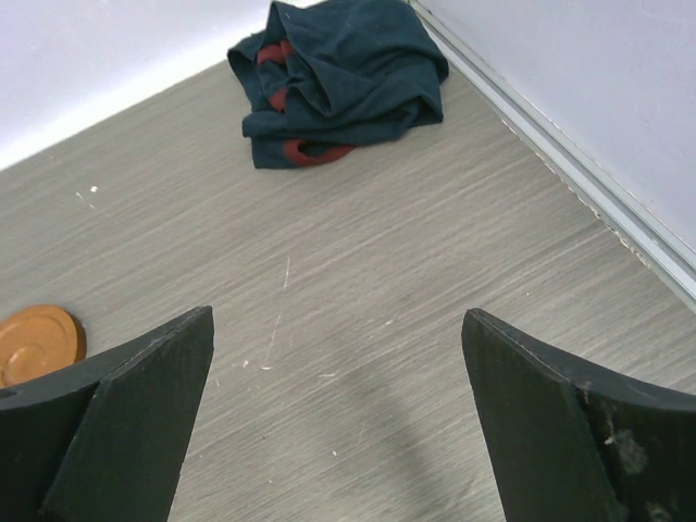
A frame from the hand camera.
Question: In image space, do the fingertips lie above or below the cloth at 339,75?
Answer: The fingertips appear below the cloth at 339,75 in the picture.

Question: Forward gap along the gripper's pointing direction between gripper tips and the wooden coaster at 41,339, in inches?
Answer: Looks like 4.2 in.

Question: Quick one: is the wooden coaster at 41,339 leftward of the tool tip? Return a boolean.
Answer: True

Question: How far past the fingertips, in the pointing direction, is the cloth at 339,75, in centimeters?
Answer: Close to 27.0 cm.

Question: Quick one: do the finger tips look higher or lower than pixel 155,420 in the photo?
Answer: In the photo, the finger tips appear higher than pixel 155,420.

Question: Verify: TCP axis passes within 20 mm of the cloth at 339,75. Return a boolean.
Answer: False

